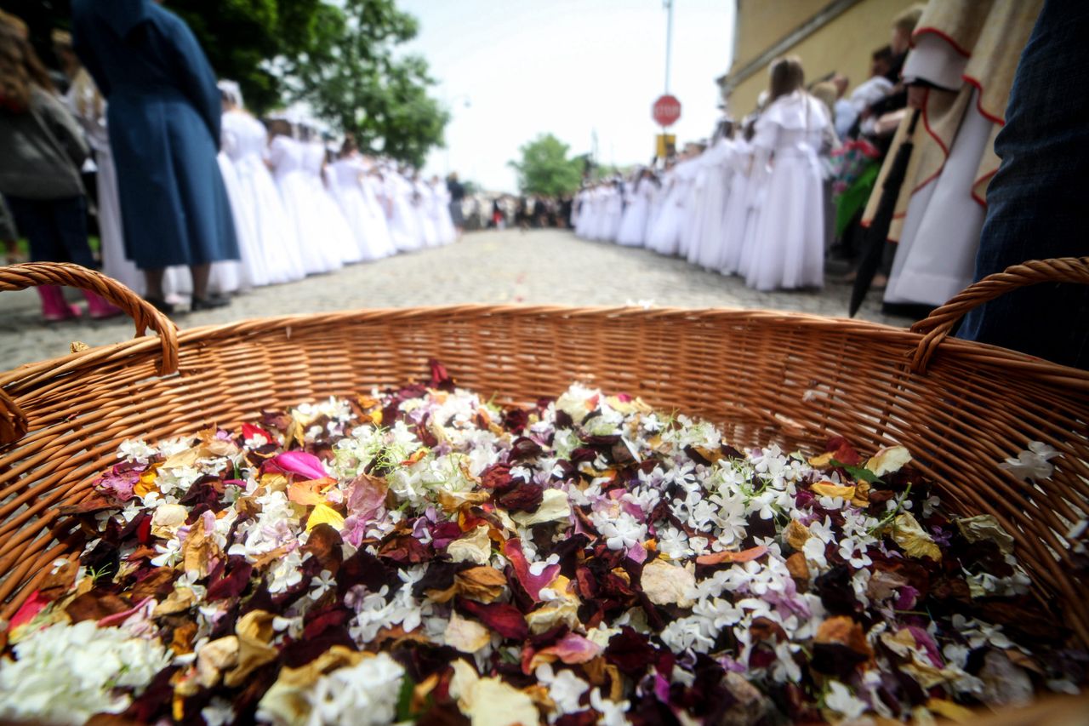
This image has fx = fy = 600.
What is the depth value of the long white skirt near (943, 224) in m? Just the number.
2.42
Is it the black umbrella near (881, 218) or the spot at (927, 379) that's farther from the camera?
black umbrella near (881, 218)
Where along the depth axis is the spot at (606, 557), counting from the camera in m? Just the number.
1.34
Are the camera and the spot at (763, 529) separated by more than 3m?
no
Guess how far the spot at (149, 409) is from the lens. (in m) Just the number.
1.57
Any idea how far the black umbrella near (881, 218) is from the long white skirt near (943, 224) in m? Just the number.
0.30
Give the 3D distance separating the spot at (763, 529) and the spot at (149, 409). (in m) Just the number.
1.55
